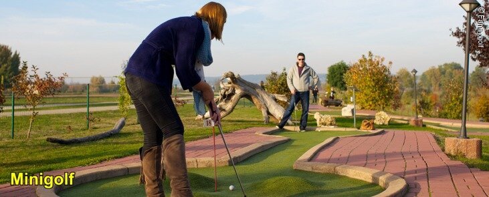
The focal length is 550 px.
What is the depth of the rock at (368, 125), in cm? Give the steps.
Edge pixels: (359, 128), (375, 128)
Physical span ≈ 36.8 cm
Span in the image = 375 - 359 = 16 px
Distance = focal length * physical span / span in the image = 550 * 36.8 / 16 = 1265.0 cm
